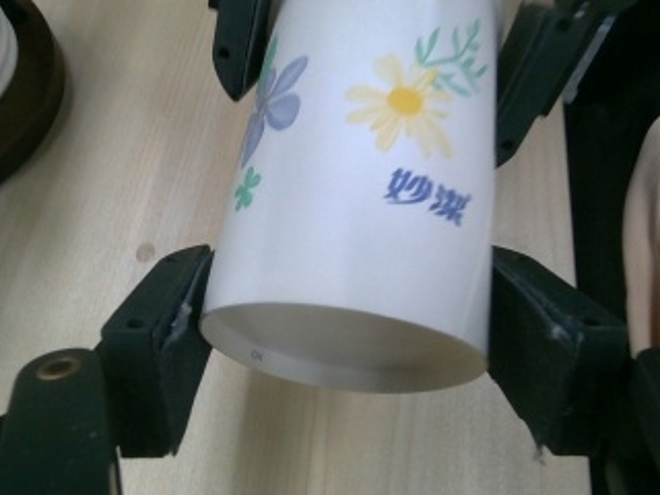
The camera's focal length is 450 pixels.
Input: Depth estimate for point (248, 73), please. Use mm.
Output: 109 millimetres, roughly.
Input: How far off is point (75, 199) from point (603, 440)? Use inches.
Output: About 6.2 inches.
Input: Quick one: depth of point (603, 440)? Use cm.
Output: I'd estimate 6.7 centimetres.
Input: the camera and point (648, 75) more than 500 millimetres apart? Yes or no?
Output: no
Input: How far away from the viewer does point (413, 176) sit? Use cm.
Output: Maybe 6.4 centimetres.
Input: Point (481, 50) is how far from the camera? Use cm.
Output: Depth: 7.9 centimetres.
